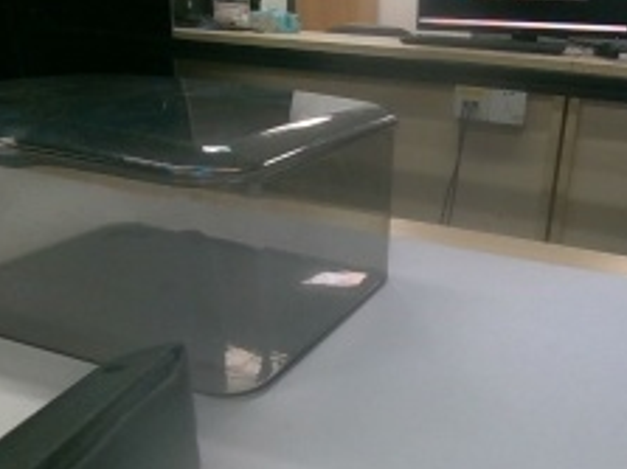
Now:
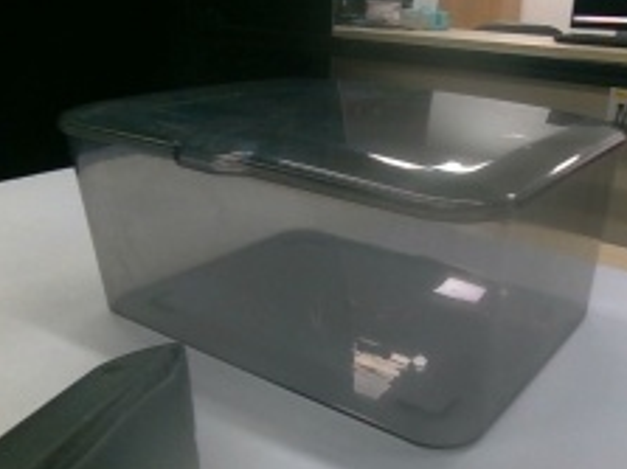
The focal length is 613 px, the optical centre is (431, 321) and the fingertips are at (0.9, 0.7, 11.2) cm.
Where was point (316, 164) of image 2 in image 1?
[81, 144]
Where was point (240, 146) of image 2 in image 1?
[10, 131]
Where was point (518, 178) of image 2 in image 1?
[276, 148]
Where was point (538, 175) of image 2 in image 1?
[297, 146]
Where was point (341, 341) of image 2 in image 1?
[149, 317]
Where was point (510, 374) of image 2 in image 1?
[295, 330]
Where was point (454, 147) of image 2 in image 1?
[218, 124]
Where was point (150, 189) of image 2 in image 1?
out of view
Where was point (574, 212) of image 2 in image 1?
[358, 189]
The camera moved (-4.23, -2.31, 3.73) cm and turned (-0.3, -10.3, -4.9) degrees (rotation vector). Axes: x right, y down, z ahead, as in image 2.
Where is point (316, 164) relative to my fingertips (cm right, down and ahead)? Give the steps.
Same point in image 1: (81, 144)
Lens distortion: small
With the camera's turn undone = (81, 144) rotated by (0.3, 10.3, 4.9) degrees = (229, 132)
Disparity in x = 229 - 316 = -87 px
Pixels from centre = 229 - 431 = -202 px
Depth = (focal length · move right - pixels from centre · move ahead) / disparity = (613 · (-4.23) - (-202) · 3.73) / (-87) = (-2592.99 - (-753.46)) / (-87) = -1839.53 / (-87) = 21.1 cm
Right of the camera = (x - centre x) · depth / focal length = (316 - 431) · 21.1 / 613 = -4.0 cm
Down from the camera = (y - centre y) · depth / focal length = (164 - 321) · 21.1 / 613 = -5.4 cm
From the fingertips = (right, down, depth) - fingertips = (-4.0, -5.4, 21.1) - (0.9, 0.7, 11.2) = (-4.9, -6.1, 9.9) cm
Would closing now pinch that exact spot? no
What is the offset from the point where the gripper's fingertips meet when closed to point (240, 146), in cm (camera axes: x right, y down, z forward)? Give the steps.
Same point in image 1: (10, 131)
Lens distortion: small
With the camera's turn undone = (10, 131) rotated by (0.3, 10.3, 4.9) degrees = (171, 118)
Disparity in x = 171 - 240 = -69 px
Pixels from centre = 171 - 431 = -260 px
Depth = (focal length · move right - pixels from centre · move ahead) / disparity = (613 · (-4.23) - (-260) · 3.73) / (-69) = (-2592.99 - (-969.8)) / (-69) = -1623.19 / (-69) = 23.5 cm
Right of the camera = (x - centre x) · depth / focal length = (240 - 431) · 23.5 / 613 = -7.3 cm
Down from the camera = (y - centre y) · depth / focal length = (146 - 321) · 23.5 / 613 = -6.7 cm
From the fingertips = (right, down, depth) - fingertips = (-7.3, -6.7, 23.5) - (0.9, 0.7, 11.2) = (-8.2, -7.4, 12.3) cm
Would closing now pinch that exact spot? no
